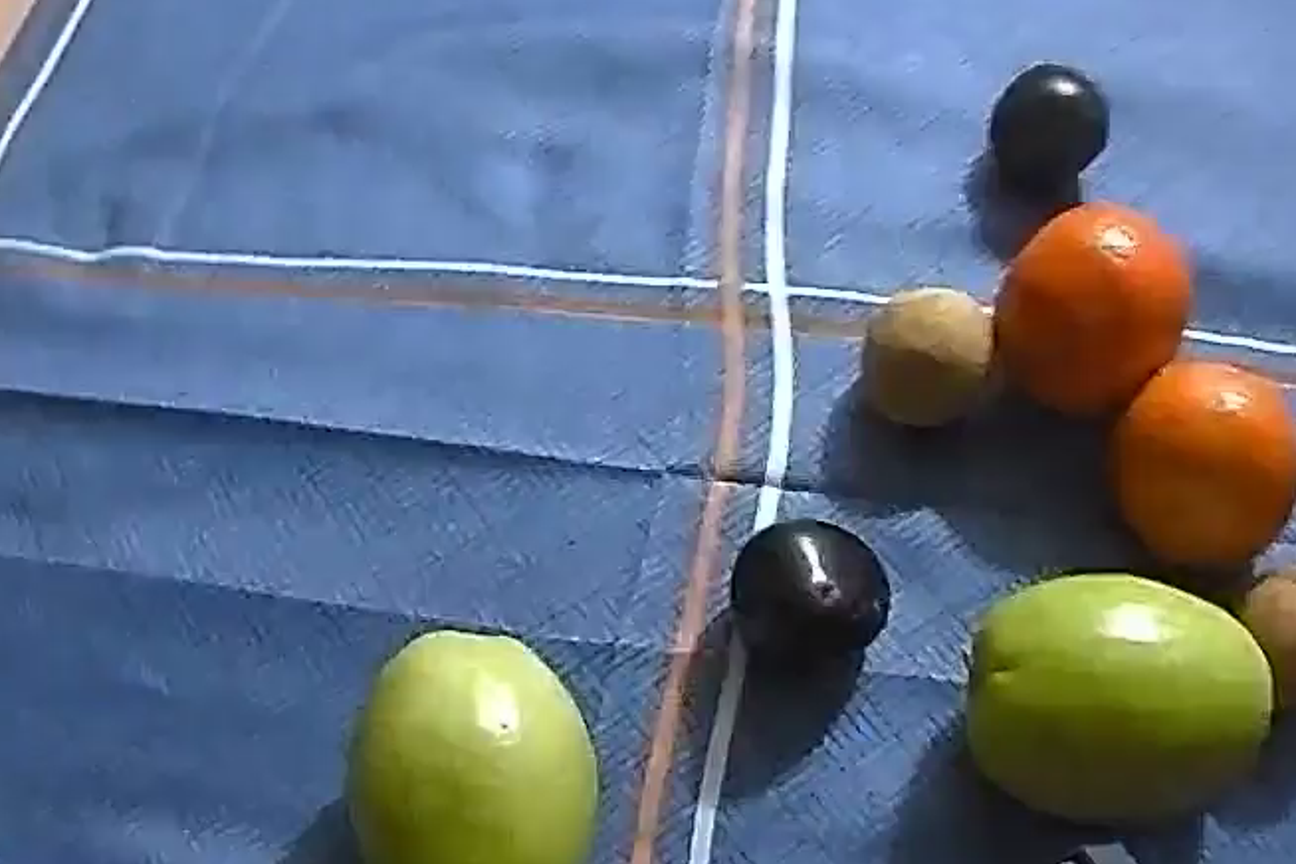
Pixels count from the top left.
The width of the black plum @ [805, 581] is 26 mm.
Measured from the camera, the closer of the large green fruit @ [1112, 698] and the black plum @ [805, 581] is the large green fruit.
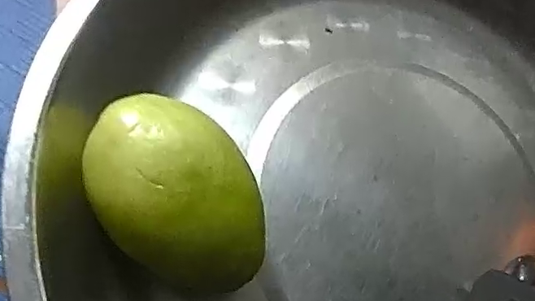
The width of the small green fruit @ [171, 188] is 49 mm.
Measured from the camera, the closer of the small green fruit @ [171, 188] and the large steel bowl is the small green fruit.
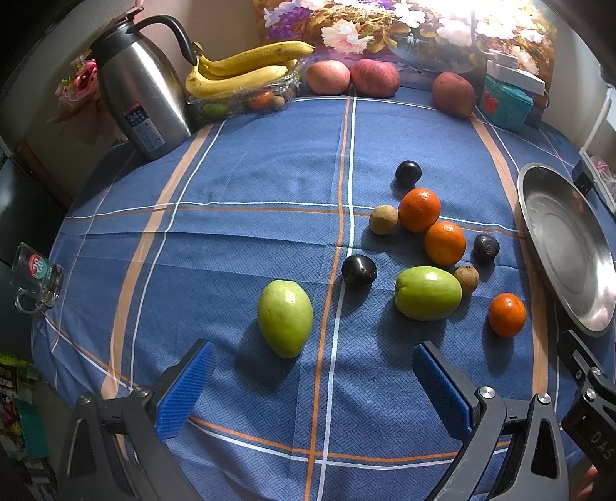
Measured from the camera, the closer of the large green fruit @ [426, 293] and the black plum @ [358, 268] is the large green fruit.
